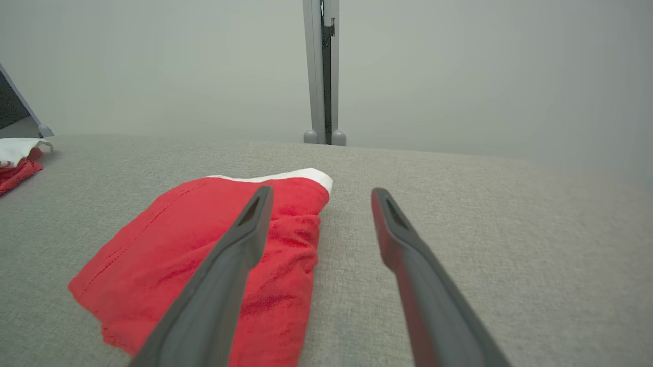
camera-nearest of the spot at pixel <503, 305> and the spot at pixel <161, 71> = the spot at pixel <503, 305>
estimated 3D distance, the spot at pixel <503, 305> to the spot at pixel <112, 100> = 98.6 centimeters
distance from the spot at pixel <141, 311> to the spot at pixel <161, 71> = 69.7 centimeters
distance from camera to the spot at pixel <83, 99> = 72.9 centimeters
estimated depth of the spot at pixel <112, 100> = 71.6 centimeters
